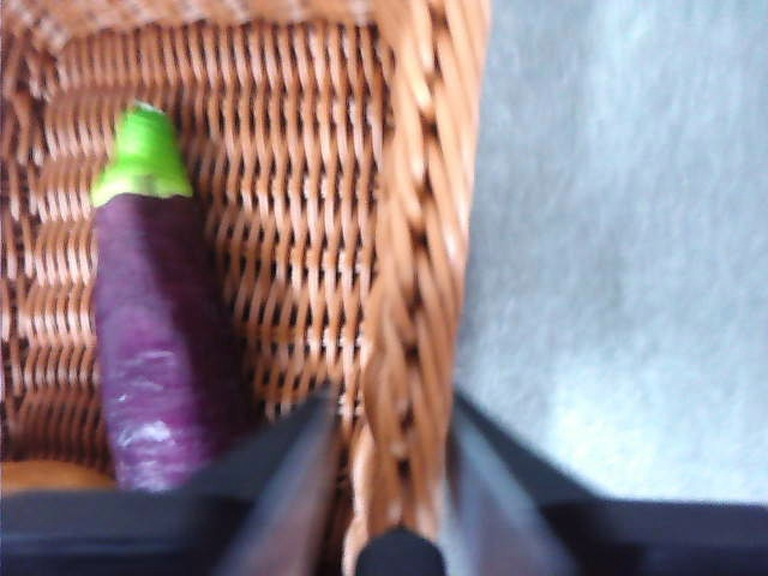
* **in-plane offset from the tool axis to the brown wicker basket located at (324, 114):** Left by 2.0 cm and up by 6.2 cm
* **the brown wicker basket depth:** 15.9 cm
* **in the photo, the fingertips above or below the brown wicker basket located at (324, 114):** Below
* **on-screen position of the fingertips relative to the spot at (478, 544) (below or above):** Above
